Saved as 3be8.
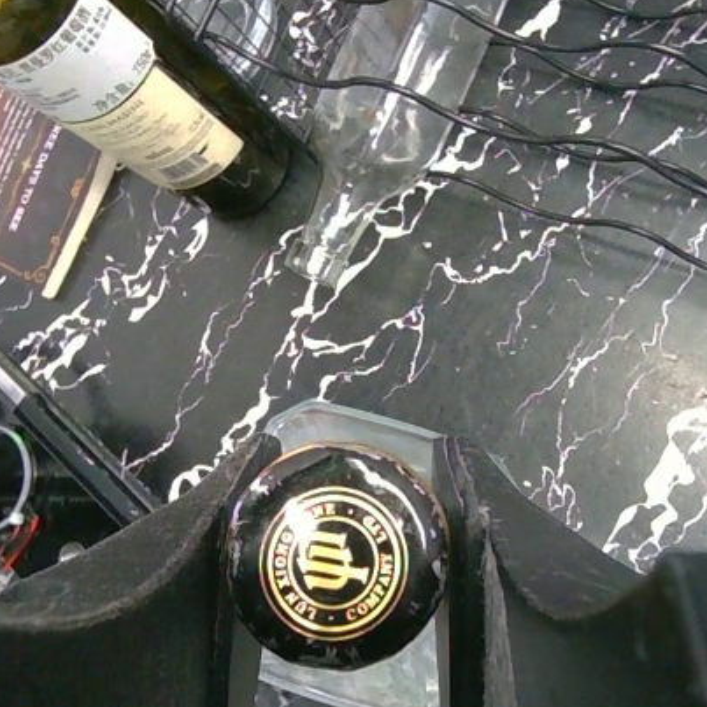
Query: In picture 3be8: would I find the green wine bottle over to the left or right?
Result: left
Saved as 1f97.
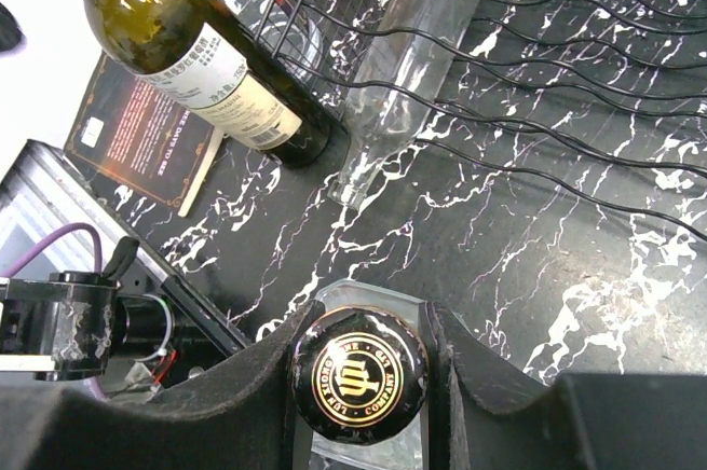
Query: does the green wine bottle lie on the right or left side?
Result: left
